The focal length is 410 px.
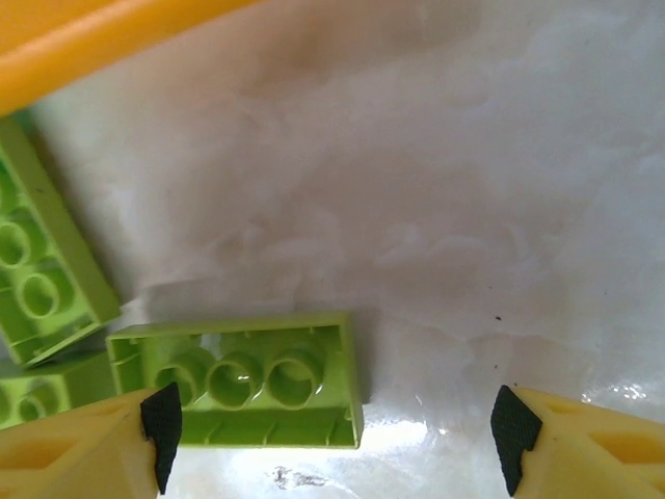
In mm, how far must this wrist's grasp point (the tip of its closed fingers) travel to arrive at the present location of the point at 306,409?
15

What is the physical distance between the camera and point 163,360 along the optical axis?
4.38 inches

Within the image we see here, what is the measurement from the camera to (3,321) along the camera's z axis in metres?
0.114

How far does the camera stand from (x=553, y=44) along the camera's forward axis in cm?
8.8

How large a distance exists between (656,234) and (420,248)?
0.167ft

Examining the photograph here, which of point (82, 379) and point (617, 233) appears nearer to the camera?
point (617, 233)

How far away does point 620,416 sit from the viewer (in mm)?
76

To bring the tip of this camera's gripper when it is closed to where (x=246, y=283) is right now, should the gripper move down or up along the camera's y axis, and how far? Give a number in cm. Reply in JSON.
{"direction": "up", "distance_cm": 2.7}

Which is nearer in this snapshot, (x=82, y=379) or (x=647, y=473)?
(x=647, y=473)

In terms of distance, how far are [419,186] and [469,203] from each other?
0.040 ft

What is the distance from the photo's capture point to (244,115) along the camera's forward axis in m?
0.105

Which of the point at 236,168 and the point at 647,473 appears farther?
the point at 236,168

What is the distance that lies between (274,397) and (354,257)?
40 mm

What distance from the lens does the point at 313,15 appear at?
0.321ft

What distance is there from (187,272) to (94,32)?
0.201 ft

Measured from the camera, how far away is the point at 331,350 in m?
0.103

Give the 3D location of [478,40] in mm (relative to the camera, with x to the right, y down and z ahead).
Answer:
(33, -48, 91)

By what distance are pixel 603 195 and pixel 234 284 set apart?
0.302 ft

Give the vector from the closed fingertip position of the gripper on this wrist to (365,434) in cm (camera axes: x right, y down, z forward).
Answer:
(0.8, 1.3, 1.7)

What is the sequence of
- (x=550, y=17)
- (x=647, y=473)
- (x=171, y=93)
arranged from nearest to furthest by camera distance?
(x=647, y=473) → (x=550, y=17) → (x=171, y=93)

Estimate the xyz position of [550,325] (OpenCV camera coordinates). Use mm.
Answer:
(51, 17, 96)

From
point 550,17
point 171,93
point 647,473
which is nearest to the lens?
point 647,473

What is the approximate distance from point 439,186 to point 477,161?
10 mm

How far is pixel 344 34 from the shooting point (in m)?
0.097

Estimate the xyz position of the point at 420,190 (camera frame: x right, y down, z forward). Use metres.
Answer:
(0.021, -0.015, 0.098)

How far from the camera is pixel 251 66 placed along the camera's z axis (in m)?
0.103

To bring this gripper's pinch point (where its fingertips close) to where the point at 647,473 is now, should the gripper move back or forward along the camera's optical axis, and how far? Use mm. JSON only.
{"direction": "back", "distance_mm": 36}
